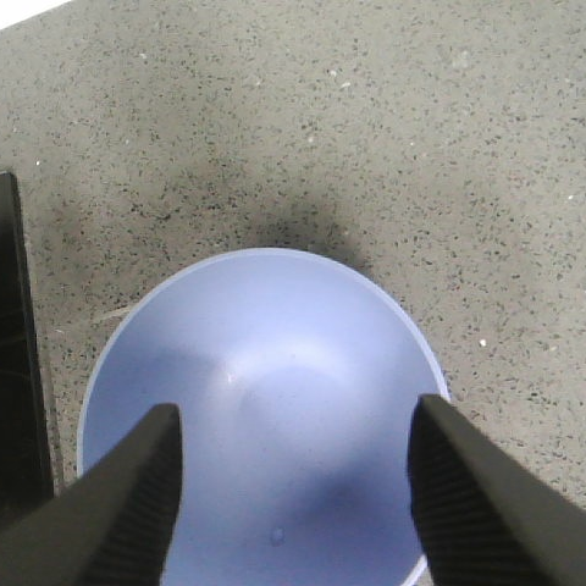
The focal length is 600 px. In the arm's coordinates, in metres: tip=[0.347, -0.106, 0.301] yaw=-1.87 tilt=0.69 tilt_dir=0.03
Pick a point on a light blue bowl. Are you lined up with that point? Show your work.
Light blue bowl: pixel (293, 369)
Going straight down, the gripper lands at: (393, 447)
Gap right in the picture ≈ -0.050 m
Gap up in the picture ≈ 0.039 m
Picture right, in the arm's axes = (cos(yaw), sin(yaw)) = (cos(-1.87), sin(-1.87)) = (-0.295, -0.956)
Picture up, in the arm's axes = (-sin(yaw), cos(yaw)) = (0.956, -0.295)
Move = gap right · picture right + gap up · picture up = -0.050 · (-0.295, -0.956) + 0.039 · (0.956, -0.295) = (0.052, 0.036) m
New position = tip + move = (0.347, -0.106) + (0.052, 0.036) = (0.399, -0.070) m
Length of the move = √(0.052² + 0.036²) = 0.063 m
Lined up (within 0.02 m)? 0.063 ≥ 0.02, so no
